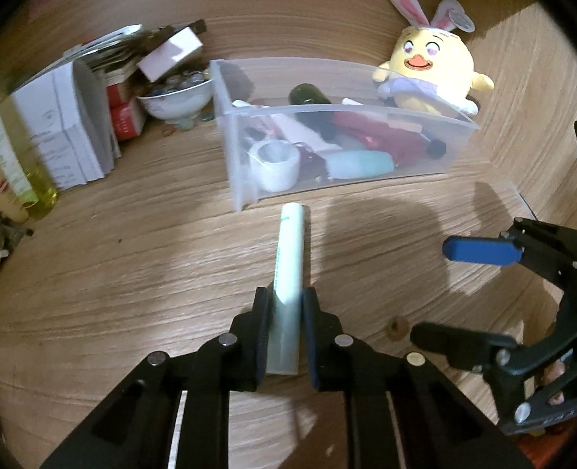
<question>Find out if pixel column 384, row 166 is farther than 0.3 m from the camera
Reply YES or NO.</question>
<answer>NO</answer>
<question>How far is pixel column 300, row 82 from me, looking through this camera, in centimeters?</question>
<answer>24.5 cm</answer>
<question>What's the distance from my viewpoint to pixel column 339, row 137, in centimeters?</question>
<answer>14.6 cm</answer>
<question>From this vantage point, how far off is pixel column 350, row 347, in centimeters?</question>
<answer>7.3 cm</answer>
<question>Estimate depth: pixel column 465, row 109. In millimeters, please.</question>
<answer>227 mm</answer>
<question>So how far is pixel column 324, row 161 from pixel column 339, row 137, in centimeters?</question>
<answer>2.2 cm</answer>
